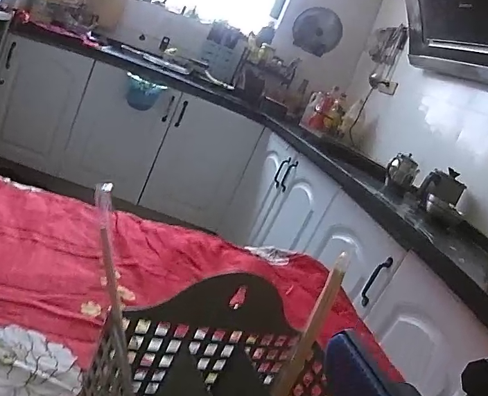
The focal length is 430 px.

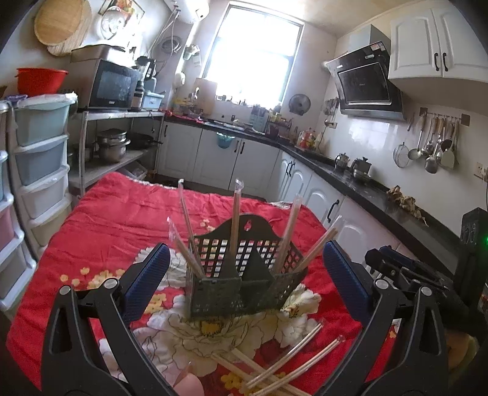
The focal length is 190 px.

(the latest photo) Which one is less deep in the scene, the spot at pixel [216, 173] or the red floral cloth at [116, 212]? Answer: red floral cloth at [116, 212]
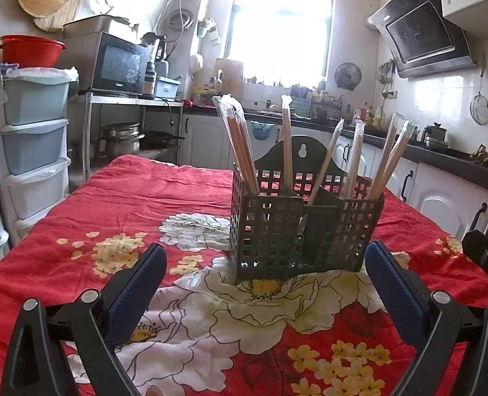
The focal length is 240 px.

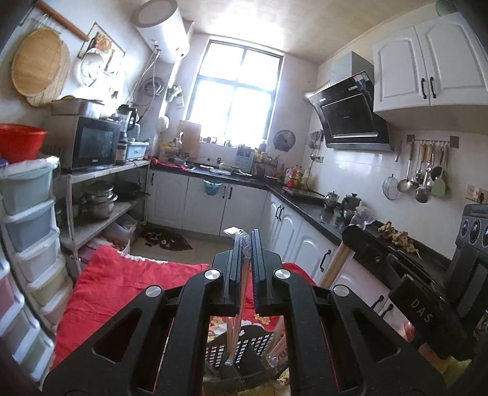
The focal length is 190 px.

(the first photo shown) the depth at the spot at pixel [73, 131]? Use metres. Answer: 1.81
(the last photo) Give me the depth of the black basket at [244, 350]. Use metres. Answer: 0.27
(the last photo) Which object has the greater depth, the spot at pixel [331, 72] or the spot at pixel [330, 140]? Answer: spot at pixel [330, 140]
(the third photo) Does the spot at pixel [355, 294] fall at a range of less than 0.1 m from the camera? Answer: No.
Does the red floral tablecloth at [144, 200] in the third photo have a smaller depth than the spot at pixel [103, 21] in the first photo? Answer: Yes.
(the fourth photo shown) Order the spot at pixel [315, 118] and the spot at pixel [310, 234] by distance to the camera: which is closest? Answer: spot at pixel [310, 234]
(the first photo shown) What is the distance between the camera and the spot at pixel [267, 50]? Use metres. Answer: 2.32
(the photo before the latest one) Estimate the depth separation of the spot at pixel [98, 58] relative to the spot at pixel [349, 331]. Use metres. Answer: 0.56
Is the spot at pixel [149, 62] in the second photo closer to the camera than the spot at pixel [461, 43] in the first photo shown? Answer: Yes.
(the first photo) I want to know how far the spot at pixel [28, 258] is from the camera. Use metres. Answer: 0.43
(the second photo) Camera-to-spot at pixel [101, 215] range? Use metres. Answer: 0.36
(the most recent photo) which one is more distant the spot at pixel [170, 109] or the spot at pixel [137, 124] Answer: spot at pixel [170, 109]
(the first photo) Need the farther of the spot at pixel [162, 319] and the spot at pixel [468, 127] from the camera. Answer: spot at pixel [468, 127]
